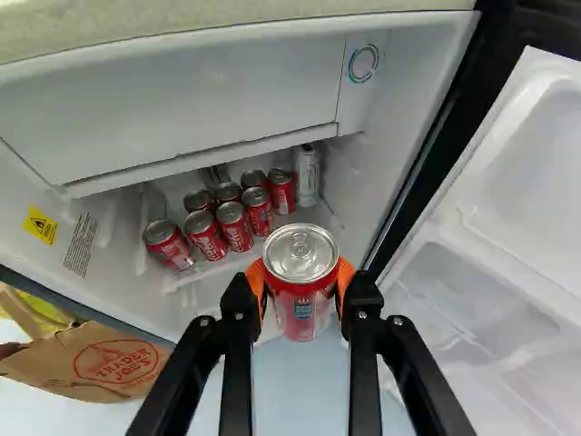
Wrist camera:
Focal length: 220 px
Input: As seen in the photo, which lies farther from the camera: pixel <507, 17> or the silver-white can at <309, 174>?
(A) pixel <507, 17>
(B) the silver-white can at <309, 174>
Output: B
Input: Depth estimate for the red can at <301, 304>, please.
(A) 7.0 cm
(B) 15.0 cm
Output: B
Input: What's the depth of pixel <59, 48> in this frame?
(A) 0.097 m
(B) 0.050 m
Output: A
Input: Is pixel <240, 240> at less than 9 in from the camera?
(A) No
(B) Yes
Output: A
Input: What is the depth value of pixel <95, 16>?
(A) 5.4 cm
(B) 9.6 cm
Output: B
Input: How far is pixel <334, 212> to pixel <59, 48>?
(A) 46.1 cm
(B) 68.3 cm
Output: A
